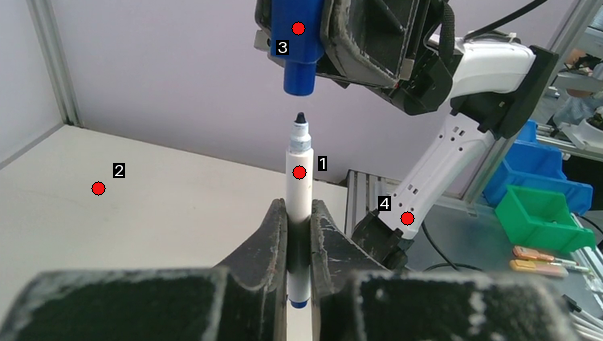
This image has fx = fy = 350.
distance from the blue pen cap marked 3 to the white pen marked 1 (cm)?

roughly 4.7 centimetres

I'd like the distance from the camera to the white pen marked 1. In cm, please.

roughly 11.4 centimetres

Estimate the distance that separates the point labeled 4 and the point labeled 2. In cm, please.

roughly 60.3 centimetres

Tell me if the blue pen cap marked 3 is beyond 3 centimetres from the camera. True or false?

true

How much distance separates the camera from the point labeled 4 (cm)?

roughly 50.5 centimetres

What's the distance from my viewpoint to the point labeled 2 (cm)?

roughly 70.2 centimetres

